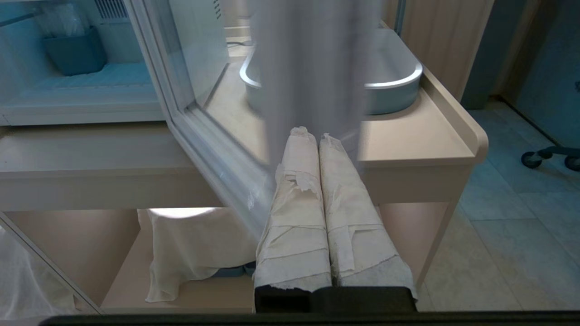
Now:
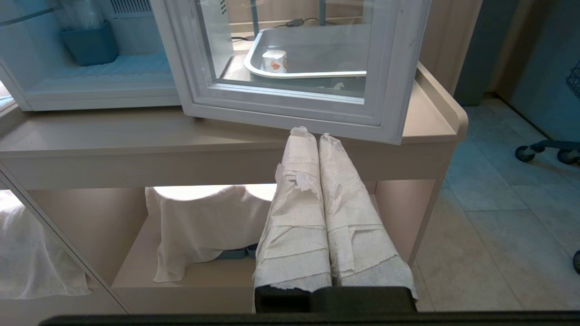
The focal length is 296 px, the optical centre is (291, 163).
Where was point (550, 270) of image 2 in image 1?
[561, 283]
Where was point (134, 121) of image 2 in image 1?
[121, 138]
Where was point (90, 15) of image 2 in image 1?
[73, 21]
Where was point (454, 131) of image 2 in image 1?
[472, 153]
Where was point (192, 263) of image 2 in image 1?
[187, 281]
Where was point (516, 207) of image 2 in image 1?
[523, 216]
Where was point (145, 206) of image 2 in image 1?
[137, 222]
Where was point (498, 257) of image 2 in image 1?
[505, 270]
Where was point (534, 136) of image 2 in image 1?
[540, 142]
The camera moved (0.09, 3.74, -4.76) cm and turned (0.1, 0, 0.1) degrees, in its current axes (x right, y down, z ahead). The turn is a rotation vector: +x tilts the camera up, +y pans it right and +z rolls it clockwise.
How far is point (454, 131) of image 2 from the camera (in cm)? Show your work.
In image 1: (472, 153)
Lens distortion: small
With the camera's turn undone = (472, 153) rotated by (-0.1, 0, -0.1) degrees = (472, 153)
Shift in y = 153 - 131 = 22 px
Pixels from centre = 153 - 163 = -10 px
Depth = (focal length · move down - pixels from centre · move ahead) / shift = (296 · 3.74 - (-10) · (-4.76)) / 22 = (1107.04 - 47.6) / 22 = 1059.44 / 22 = 48.2 cm
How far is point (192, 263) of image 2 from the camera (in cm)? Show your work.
In image 1: (187, 281)
Lens distortion: small
With the camera's turn undone = (187, 281) rotated by (-0.1, 0, -0.1) degrees = (187, 282)
Shift in y = 282 - 263 = 19 px
Pixels from centre = 282 - 163 = 119 px
Depth = (focal length · move down - pixels from centre · move ahead) / shift = (296 · 3.74 - 119 · (-4.76)) / 19 = (1107.04 - (-566.44)) / 19 = 1673.48 / 19 = 88.1 cm
